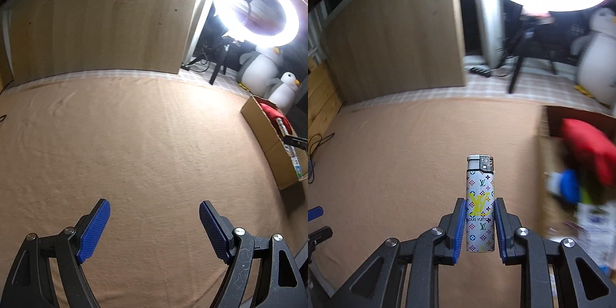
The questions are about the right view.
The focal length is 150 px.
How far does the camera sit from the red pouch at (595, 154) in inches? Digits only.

5

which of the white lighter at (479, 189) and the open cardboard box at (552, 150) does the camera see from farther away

open cardboard box

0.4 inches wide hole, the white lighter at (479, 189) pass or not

No.

